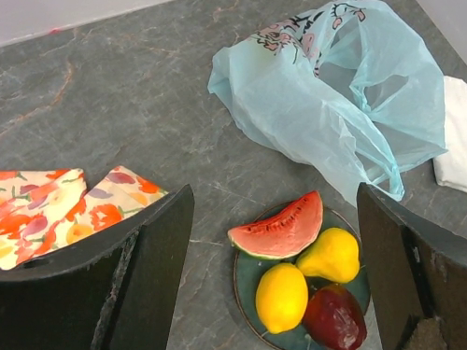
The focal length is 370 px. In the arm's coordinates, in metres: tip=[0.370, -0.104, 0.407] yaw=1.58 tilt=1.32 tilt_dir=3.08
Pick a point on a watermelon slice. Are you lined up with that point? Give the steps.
Watermelon slice: pixel (276, 228)
Spot straight below the gripper: (194, 278)
Error right in the picture ≈ 0.103 m
Error up in the picture ≈ 0.064 m
Picture right, in the arm's axes = (cos(yaw), sin(yaw)) = (cos(1.58), sin(1.58)) = (-0.009, 1.000)
Picture up, in the arm's axes = (-sin(yaw), cos(yaw)) = (-1.000, -0.009)
Move = error right · picture right + error up · picture up = 0.103 · (-0.009, 1.000) + 0.064 · (-1.000, -0.009) = (-0.065, 0.102) m
Goal = tip + move = (0.370, -0.104) + (-0.065, 0.102) = (0.305, -0.002) m
Length of the move = √((-0.065)² + 0.102²) = 0.121 m
Lined up (within 0.02 m)? 0.121 ≥ 0.02, so no
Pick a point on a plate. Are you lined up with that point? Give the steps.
Plate: pixel (245, 269)
Spot straight below the gripper: (194, 278)
Error right in the picture ≈ 0.066 m
Error up in the picture ≈ 0.011 m
Picture right, in the arm's axes = (cos(yaw), sin(yaw)) = (cos(1.58), sin(1.58)) = (-0.009, 1.000)
Picture up, in the arm's axes = (-sin(yaw), cos(yaw)) = (-1.000, -0.009)
Move = error right · picture right + error up · picture up = 0.066 · (-0.009, 1.000) + 0.011 · (-1.000, -0.009) = (-0.012, 0.066) m
Goal = tip + move = (0.370, -0.104) + (-0.012, 0.066) = (0.358, -0.038) m
Length of the move = √((-0.012)² + 0.066²) = 0.067 m
Lined up (within 0.02 m)? 0.067 ≥ 0.02, so no
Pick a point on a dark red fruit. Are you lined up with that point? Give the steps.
Dark red fruit: pixel (336, 318)
Spot straight below the gripper: (194, 278)
Error right in the picture ≈ 0.175 m
Error up in the picture ≈ -0.051 m
Picture right, in the arm's axes = (cos(yaw), sin(yaw)) = (cos(1.58), sin(1.58)) = (-0.009, 1.000)
Picture up, in the arm's axes = (-sin(yaw), cos(yaw)) = (-1.000, -0.009)
Move = error right · picture right + error up · picture up = 0.175 · (-0.009, 1.000) + (-0.051) · (-1.000, -0.009) = (0.049, 0.175) m
Goal = tip + move = (0.370, -0.104) + (0.049, 0.175) = (0.419, 0.071) m
Length of the move = √(0.049² + 0.175²) = 0.182 m
Lined up (within 0.02 m)? 0.182 ≥ 0.02, so no
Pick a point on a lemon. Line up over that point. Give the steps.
Lemon: pixel (281, 296)
Spot straight below the gripper: (194, 278)
Error right in the picture ≈ 0.105 m
Error up in the picture ≈ -0.024 m
Picture right, in the arm's axes = (cos(yaw), sin(yaw)) = (cos(1.58), sin(1.58)) = (-0.009, 1.000)
Picture up, in the arm's axes = (-sin(yaw), cos(yaw)) = (-1.000, -0.009)
Move = error right · picture right + error up · picture up = 0.105 · (-0.009, 1.000) + (-0.024) · (-1.000, -0.009) = (0.023, 0.105) m
Goal = tip + move = (0.370, -0.104) + (0.023, 0.105) = (0.393, 0.001) m
Length of the move = √(0.023² + 0.105²) = 0.107 m
Lined up before the move (within 0.02 m)? 0.107 ≥ 0.02, so no
